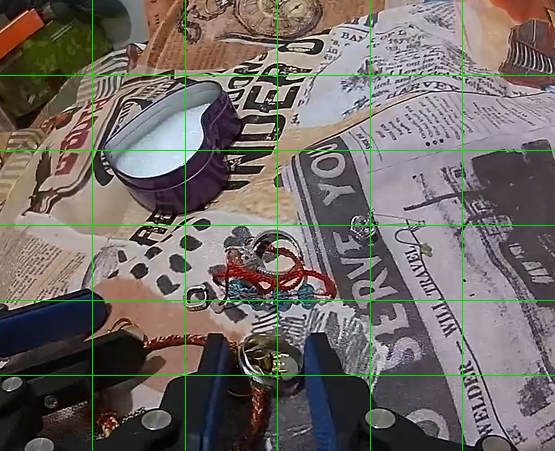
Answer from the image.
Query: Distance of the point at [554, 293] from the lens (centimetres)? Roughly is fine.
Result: Roughly 12 cm
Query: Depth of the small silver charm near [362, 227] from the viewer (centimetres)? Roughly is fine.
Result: Roughly 16 cm
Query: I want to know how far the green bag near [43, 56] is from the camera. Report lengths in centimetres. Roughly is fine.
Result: Roughly 124 cm
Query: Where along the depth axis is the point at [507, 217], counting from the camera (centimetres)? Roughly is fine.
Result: Roughly 15 cm
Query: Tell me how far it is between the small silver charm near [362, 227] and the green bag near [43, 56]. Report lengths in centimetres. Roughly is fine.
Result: Roughly 161 cm
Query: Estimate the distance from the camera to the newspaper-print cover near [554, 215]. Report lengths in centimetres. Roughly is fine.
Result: Roughly 15 cm
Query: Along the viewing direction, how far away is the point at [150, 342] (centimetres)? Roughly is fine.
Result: Roughly 14 cm
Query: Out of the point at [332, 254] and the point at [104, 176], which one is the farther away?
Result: The point at [104, 176]
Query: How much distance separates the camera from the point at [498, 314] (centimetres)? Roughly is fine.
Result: Roughly 12 cm
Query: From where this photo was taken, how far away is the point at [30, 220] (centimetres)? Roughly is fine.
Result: Roughly 28 cm
